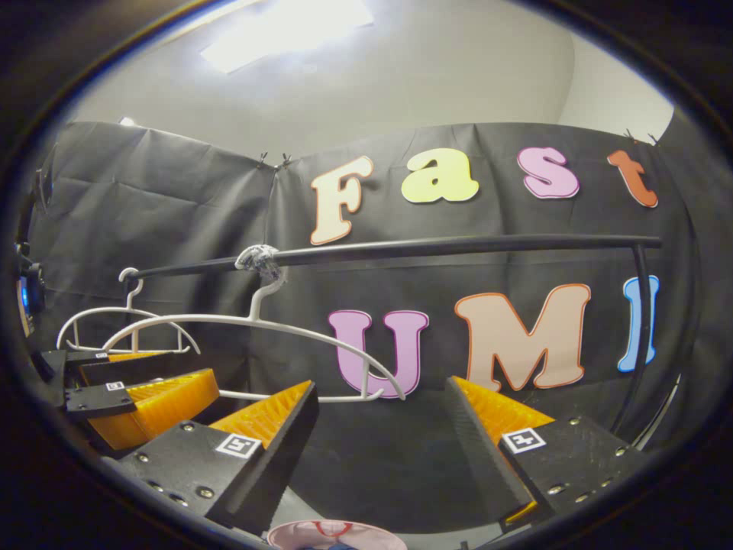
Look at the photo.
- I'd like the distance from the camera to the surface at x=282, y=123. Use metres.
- approx. 0.99 metres
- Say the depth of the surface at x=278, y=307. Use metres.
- approx. 0.80 metres
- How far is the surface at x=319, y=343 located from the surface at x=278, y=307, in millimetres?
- approx. 218 millimetres
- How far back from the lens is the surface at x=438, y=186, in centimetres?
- approx. 69 centimetres
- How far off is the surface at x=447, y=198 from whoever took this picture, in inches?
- approx. 26 inches
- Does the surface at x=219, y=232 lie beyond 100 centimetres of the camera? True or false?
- false
